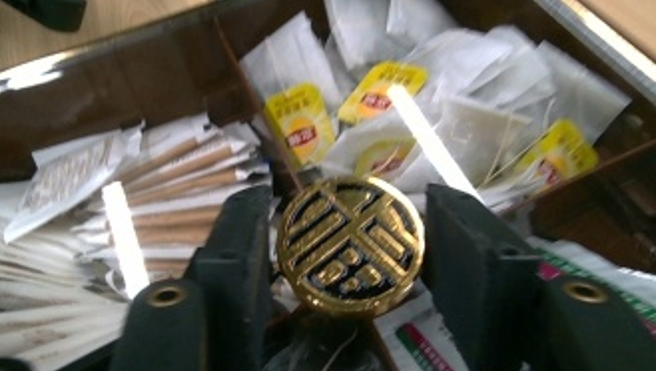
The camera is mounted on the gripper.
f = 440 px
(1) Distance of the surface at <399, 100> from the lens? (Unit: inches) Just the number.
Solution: 6.1
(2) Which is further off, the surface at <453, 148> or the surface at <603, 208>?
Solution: surface at <603, 208>
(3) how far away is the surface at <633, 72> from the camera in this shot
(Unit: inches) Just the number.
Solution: 6.1
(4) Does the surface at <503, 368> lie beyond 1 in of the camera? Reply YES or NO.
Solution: YES
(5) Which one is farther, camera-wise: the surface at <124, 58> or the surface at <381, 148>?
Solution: surface at <124, 58>
